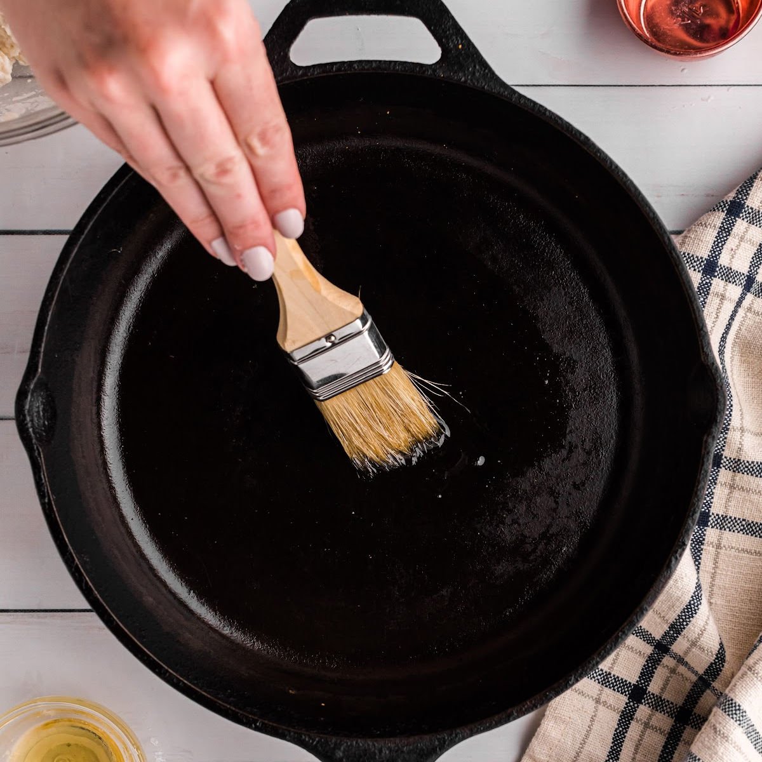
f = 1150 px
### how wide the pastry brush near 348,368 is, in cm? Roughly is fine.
I'd estimate 4 centimeters.

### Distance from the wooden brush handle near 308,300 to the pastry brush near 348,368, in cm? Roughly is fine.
approx 5 centimeters

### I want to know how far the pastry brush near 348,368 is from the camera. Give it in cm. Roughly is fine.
Roughly 51 centimeters from the viewpoint.

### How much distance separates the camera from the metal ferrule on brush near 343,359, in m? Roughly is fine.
I'd estimate 0.50 meters.

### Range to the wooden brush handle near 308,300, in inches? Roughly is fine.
19 inches from the camera.

